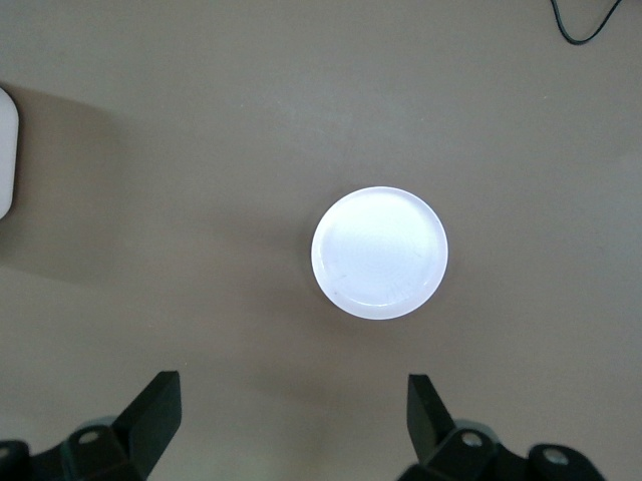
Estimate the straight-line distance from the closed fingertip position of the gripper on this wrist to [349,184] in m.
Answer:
0.393

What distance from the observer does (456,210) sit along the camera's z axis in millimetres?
529

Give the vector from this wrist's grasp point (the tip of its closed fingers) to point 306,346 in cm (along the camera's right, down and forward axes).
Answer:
(-1.4, 9.4, 40.9)

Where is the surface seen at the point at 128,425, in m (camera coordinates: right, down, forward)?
(-0.057, 0.054, 0.113)

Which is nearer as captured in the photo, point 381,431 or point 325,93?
point 325,93

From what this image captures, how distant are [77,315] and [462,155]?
603 millimetres

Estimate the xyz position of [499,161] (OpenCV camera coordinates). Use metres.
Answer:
(0.234, -0.107, 0.515)

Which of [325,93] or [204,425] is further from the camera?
[204,425]

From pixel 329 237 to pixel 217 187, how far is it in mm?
170

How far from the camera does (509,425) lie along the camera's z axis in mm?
581

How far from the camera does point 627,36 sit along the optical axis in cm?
48.1

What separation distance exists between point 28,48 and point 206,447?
0.627 metres

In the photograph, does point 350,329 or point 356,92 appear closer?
point 356,92

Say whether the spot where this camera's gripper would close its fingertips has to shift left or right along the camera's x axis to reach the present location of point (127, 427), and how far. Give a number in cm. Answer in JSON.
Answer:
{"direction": "left", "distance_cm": 4.7}

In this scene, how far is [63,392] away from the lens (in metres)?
0.604

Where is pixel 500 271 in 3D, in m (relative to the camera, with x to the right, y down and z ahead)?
(0.247, 0.041, 0.541)

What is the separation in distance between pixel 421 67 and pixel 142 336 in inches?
21.58

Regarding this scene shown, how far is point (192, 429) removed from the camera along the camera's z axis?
0.605 meters

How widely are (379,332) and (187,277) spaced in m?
0.291

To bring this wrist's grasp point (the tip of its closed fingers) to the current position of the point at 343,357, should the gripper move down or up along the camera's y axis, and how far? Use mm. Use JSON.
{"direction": "down", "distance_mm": 111}

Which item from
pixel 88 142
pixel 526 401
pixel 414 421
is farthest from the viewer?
pixel 526 401

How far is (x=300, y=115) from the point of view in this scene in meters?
0.515

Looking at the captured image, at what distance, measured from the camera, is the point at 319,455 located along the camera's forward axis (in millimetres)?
603

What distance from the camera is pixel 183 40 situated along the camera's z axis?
1.654 feet

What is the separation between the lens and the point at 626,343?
0.551m

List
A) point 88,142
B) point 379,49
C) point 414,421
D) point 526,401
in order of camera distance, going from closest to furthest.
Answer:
point 414,421, point 379,49, point 88,142, point 526,401

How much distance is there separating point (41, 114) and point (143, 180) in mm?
165
